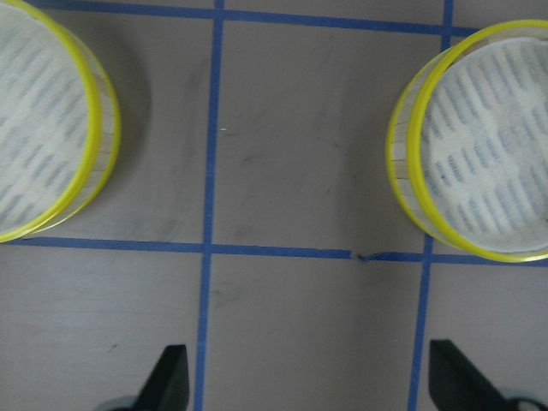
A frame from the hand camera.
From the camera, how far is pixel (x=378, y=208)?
about 42.0 cm
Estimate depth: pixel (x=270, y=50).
about 39.9 cm
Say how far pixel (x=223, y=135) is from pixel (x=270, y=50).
about 9.7 cm
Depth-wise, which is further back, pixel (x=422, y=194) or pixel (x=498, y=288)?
pixel (x=498, y=288)
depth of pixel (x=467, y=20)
about 41.0 cm
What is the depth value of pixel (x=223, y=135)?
about 40.5 cm
